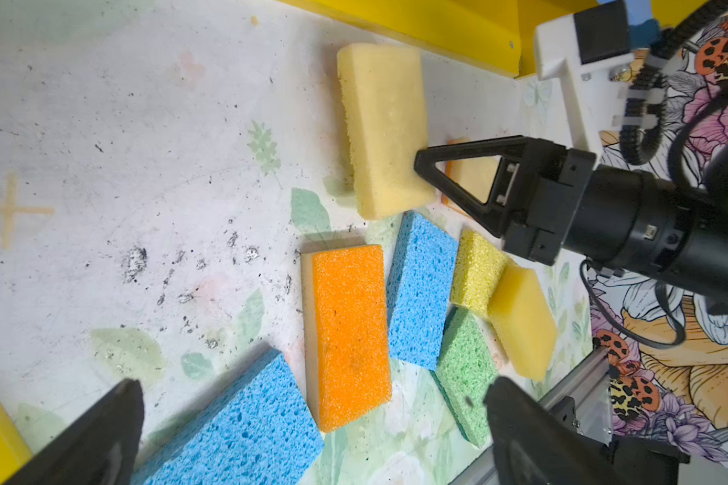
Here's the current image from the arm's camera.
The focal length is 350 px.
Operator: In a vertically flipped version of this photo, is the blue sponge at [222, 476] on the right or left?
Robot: left
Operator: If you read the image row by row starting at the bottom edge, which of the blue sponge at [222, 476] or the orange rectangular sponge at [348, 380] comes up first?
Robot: the blue sponge
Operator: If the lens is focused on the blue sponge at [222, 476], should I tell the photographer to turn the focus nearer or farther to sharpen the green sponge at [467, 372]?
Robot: farther
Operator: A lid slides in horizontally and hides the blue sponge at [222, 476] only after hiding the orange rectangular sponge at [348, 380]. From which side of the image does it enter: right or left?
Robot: right
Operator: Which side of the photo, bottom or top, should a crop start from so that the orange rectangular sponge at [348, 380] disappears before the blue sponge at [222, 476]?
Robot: top
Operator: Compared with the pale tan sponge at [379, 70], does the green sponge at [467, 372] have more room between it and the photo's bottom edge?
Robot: no
